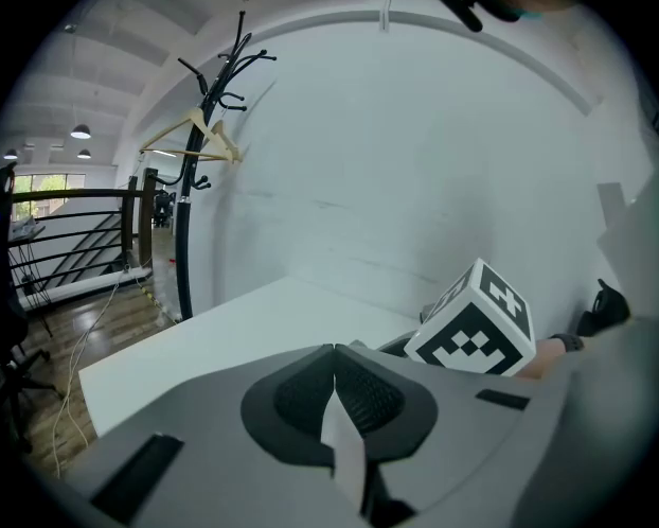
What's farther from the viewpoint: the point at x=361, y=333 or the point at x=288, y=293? The point at x=288, y=293.
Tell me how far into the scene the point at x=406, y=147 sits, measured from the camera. 40.3 cm.
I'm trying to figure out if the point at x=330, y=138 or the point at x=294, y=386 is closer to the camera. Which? The point at x=294, y=386.
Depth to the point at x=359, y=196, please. 47.0 cm.
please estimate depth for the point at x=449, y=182 38.4 cm.
